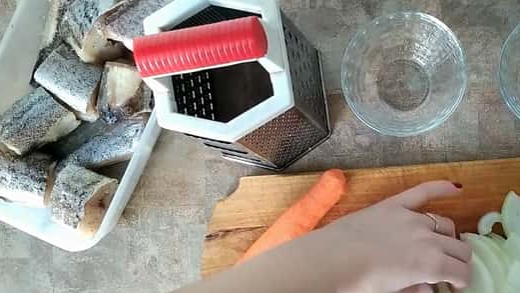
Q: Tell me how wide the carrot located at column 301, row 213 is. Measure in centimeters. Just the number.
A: 2.8
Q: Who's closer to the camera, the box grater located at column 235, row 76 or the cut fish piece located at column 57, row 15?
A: box grater
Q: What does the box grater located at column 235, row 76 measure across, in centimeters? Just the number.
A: 12.3
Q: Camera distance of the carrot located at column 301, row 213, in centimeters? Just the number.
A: 89.4
